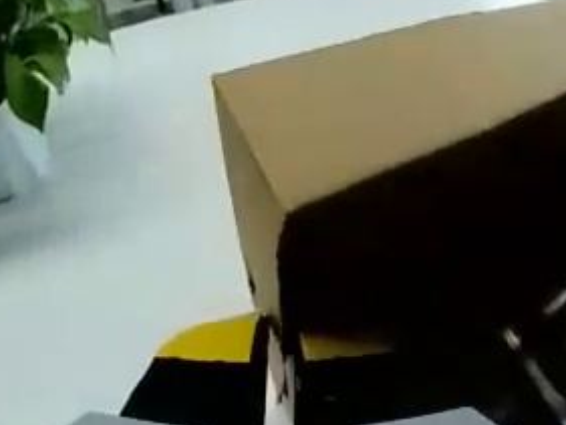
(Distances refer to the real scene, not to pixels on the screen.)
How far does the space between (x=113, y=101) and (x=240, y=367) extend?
607 mm

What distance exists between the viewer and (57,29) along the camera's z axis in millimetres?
399

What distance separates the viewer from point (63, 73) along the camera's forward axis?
1.296ft

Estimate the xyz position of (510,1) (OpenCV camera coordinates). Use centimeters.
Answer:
(55.1, -47.5, 81.8)

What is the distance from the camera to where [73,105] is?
611 millimetres

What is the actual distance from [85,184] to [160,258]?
0.16 meters

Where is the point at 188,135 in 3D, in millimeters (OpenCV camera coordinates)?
(-118, -93, 516)

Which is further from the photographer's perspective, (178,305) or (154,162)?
(154,162)

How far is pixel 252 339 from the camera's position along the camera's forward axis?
0.10 m

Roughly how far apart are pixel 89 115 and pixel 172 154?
19.7cm

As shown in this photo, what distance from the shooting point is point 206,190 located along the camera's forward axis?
43.6 cm

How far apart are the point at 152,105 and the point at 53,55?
21.7cm

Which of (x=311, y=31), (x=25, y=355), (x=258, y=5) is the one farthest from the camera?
(x=258, y=5)

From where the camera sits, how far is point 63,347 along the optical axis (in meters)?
0.30

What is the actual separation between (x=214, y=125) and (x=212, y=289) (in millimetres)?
251

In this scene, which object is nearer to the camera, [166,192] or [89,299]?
[89,299]

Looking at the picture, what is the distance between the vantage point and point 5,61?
0.30 meters

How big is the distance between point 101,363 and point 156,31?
0.76 metres

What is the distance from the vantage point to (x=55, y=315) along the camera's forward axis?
12.91 inches

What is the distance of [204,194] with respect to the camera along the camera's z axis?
433 millimetres

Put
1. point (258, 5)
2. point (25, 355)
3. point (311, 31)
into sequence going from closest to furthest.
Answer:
point (25, 355), point (311, 31), point (258, 5)

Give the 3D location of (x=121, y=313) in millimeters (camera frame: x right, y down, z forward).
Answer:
(-131, 88, 330)

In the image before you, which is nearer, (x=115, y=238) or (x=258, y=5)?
(x=115, y=238)
